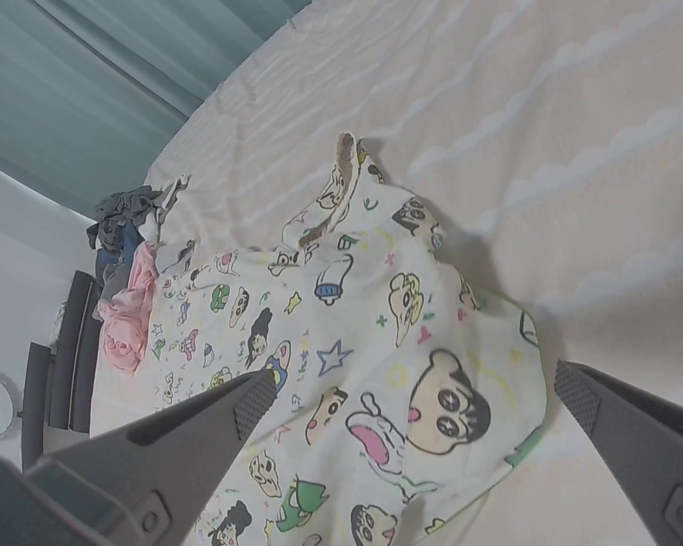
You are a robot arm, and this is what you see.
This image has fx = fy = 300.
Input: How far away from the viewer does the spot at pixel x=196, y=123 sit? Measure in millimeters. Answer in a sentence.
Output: The camera is separated from the spot at pixel x=196, y=123 by 1071 millimeters.
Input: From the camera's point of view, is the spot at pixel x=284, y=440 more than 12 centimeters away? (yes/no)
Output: Yes
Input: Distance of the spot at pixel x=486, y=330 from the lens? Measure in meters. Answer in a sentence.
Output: The range from the camera to the spot at pixel x=486, y=330 is 0.143 meters.
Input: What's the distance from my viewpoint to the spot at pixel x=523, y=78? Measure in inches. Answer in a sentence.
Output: From the viewpoint of this photo, the spot at pixel x=523, y=78 is 6.7 inches away.
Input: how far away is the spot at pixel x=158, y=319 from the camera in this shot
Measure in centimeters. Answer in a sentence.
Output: Relative to the camera, the spot at pixel x=158, y=319 sits at a depth of 54.6 centimeters.
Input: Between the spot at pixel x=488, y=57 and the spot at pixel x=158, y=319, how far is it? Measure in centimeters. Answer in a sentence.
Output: The actual distance between the spot at pixel x=158, y=319 and the spot at pixel x=488, y=57 is close to 64.6 centimeters.
